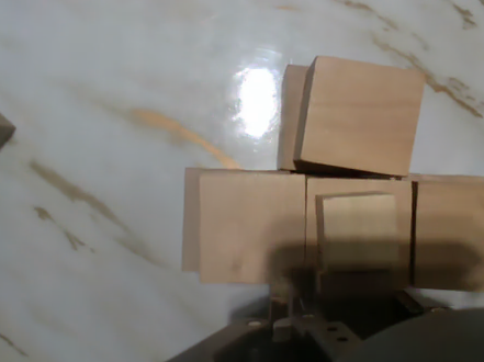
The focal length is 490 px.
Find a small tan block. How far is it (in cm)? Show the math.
Location: (361, 104)
Edge pixels: (302, 111), (414, 129)
Size in the image = √((414 - 302)² + (129 - 111)²) = 113 px
Real size ≈ 5.1 cm
Distance = focal length · real size / size in the image = 490 · 5.1 / 113 = 22.1 cm
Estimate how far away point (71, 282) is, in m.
0.335
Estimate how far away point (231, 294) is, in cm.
33.6
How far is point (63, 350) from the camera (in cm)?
33.7
